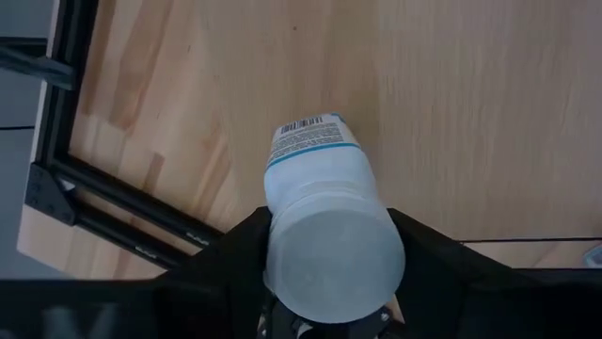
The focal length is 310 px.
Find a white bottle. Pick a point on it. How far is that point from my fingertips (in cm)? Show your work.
Where the fingertips would meet: pixel (331, 225), depth ≈ 11.0 cm
White bottle: pixel (335, 265), depth ≈ 7.9 cm
Ahead = object depth − fingertip depth = 7.9 − 11.0 = -3.1 cm
Right of the fingertips ≈ -0.2 cm
Down from the fingertips ≈ 0.5 cm
Total distance = √(ahead² + right² + down²) = √((-3.1)² + (-0.2)² + 0.5²) = 3.1 cm
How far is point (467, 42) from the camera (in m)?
0.13
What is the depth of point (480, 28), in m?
0.13
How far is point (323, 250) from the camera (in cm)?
7.8
